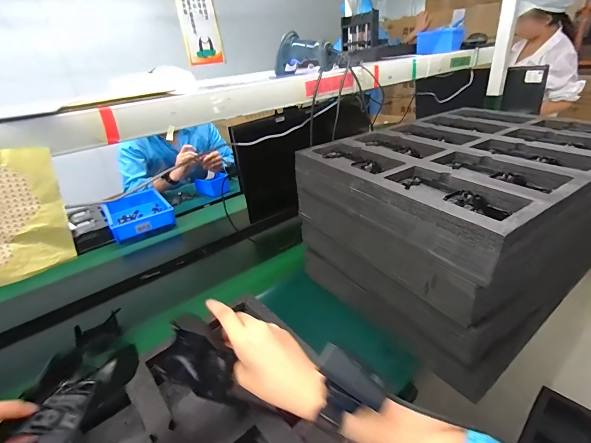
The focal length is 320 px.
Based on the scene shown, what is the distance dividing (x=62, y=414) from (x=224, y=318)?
16.3 cm

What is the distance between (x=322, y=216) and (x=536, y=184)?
373mm

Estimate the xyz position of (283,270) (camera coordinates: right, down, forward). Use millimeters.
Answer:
(-32, 125, 808)

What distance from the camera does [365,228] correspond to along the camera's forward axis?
573 mm

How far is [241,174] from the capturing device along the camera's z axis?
96.4 cm

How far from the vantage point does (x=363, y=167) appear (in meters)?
0.621

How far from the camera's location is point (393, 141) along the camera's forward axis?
0.704m

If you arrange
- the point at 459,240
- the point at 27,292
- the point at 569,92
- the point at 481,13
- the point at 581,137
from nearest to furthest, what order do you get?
the point at 459,240
the point at 581,137
the point at 27,292
the point at 569,92
the point at 481,13

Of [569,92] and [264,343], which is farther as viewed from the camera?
[569,92]

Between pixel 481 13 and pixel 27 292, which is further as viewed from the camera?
pixel 481 13

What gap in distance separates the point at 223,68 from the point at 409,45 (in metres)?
1.921

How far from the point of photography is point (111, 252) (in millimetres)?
1025

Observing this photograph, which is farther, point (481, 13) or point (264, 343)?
point (481, 13)

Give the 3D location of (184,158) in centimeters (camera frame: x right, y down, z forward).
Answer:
(-46.8, -26.3, 132.6)

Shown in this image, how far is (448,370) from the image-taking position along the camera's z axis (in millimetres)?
534

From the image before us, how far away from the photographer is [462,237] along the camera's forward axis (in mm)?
392

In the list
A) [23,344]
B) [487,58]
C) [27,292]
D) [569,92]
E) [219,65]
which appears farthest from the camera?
[219,65]

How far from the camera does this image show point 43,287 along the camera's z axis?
3.032 feet

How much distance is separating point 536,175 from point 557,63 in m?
1.414

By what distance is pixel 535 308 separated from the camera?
0.521m

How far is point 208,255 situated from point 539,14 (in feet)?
5.842

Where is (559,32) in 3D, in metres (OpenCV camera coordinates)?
(1.218, -0.872, 1.455)

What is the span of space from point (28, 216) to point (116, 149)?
107.6 cm
